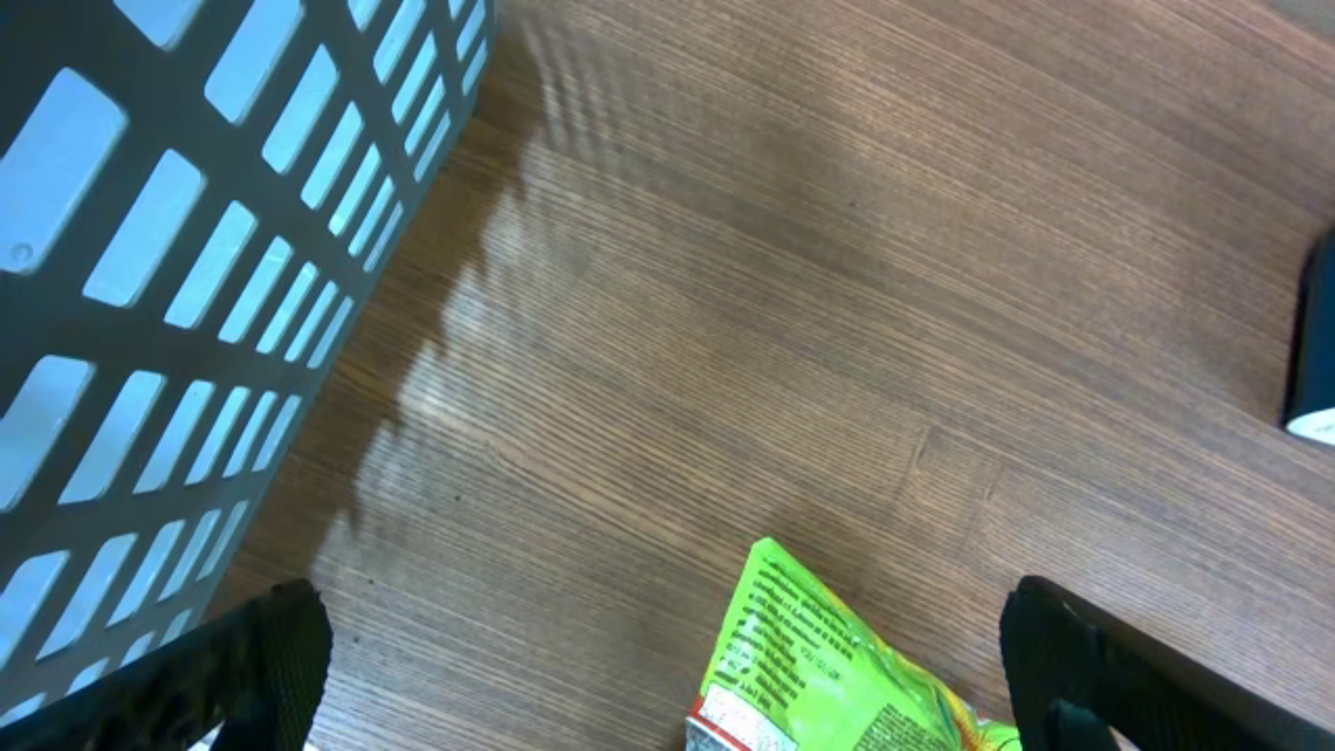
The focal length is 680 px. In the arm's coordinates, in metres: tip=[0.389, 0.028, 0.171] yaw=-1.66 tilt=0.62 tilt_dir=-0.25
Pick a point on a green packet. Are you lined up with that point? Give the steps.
Green packet: pixel (808, 687)
Going straight down, the gripper lands at: (614, 530)
Error right in the picture ≈ 0.072 m
Error up in the picture ≈ -0.055 m
Picture right, in the arm's axes = (cos(yaw), sin(yaw)) = (cos(-1.66), sin(-1.66)) = (-0.089, -0.996)
Picture up, in the arm's axes = (-sin(yaw), cos(yaw)) = (0.996, -0.089)
Move = error right × picture right + error up × picture up = 0.072 × (-0.089, -0.996) + (-0.055) × (0.996, -0.089) = (-0.061, -0.067) m
Target = tip + move = (0.389, 0.028) + (-0.061, -0.067) = (0.328, -0.039) m
Distance to move = √((-0.061)² + (-0.067)²) = 0.091 m
Lined up (within 0.02 m)? 0.091 ≥ 0.02, so no
